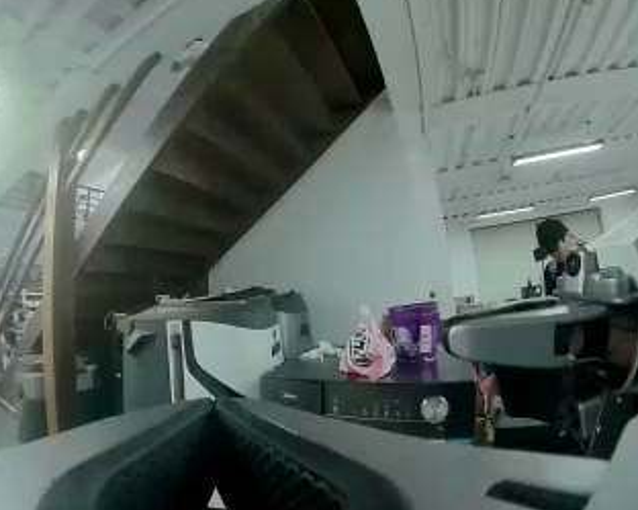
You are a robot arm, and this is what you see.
larger camera distance the surface at [289, 109] or the washer at [385, 398]: surface at [289, 109]
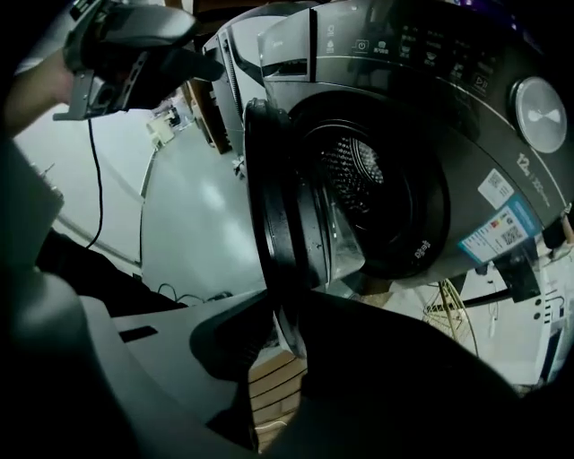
larger camera distance the surface at [170, 233] or the surface at [197, 163]: surface at [197, 163]
